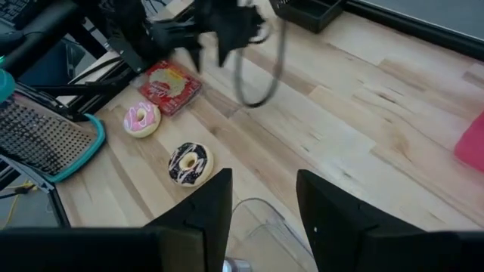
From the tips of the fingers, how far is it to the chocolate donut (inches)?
13.5 in
